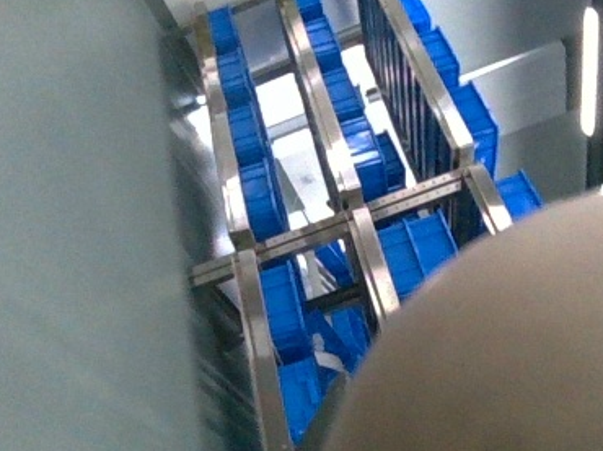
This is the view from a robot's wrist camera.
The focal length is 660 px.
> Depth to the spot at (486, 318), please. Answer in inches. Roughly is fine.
Approximately 3 inches.
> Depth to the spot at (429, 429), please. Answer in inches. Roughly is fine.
Approximately 3 inches.
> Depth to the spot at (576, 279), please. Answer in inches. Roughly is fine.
Approximately 3 inches.
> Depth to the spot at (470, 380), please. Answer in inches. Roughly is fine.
Approximately 3 inches.
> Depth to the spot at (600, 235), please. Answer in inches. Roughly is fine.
Approximately 3 inches.
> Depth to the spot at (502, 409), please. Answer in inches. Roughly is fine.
Approximately 3 inches.
